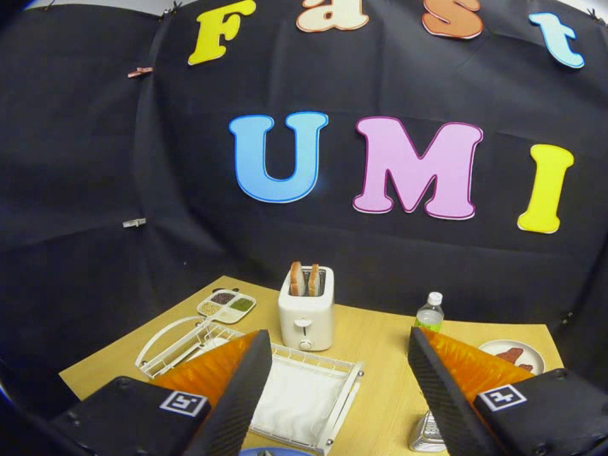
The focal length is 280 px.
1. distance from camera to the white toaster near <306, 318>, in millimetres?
About 571 mm from the camera.
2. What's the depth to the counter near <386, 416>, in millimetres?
Depth: 409 mm.
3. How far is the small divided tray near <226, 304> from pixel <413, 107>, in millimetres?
It comes to 830 mm.
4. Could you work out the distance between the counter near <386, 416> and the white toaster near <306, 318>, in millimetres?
Best guess: 294 mm.
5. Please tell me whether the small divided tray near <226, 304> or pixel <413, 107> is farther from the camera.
I think the small divided tray near <226, 304>.
